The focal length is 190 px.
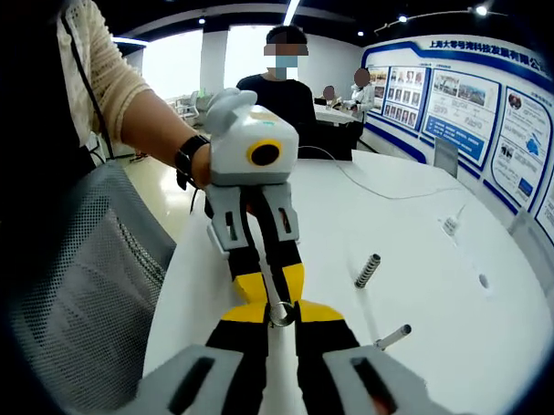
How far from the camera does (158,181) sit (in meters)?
1.962

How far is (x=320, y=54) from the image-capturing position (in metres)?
3.216

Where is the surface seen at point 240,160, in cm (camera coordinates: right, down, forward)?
(-2.9, -3.7, 14.7)

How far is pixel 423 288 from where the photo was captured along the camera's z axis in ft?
0.713

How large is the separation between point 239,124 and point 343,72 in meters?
4.745

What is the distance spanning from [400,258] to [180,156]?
14.49 inches

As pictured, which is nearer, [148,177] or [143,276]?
[143,276]

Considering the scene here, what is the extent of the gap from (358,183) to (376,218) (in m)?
0.149

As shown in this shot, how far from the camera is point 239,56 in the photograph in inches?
124.30

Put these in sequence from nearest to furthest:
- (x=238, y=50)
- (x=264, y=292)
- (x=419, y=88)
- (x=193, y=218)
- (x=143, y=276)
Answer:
(x=264, y=292) < (x=143, y=276) < (x=193, y=218) < (x=419, y=88) < (x=238, y=50)

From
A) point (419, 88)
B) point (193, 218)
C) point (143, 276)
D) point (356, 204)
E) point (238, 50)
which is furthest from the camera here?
point (238, 50)

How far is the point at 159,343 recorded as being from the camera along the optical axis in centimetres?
14.3

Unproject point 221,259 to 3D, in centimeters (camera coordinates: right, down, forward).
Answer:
(-7.9, 7.3, 25.8)

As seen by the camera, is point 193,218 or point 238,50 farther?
point 238,50

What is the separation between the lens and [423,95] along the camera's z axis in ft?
5.810

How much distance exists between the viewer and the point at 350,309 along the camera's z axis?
0.662 ft

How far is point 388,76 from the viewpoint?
8.099ft

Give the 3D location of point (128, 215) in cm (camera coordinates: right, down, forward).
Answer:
(-20.2, 1.0, 20.4)

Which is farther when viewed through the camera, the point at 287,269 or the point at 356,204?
the point at 356,204

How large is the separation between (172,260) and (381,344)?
295mm

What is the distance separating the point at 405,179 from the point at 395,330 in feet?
1.845

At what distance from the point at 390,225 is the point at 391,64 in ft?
12.314

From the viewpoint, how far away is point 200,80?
3.366 meters
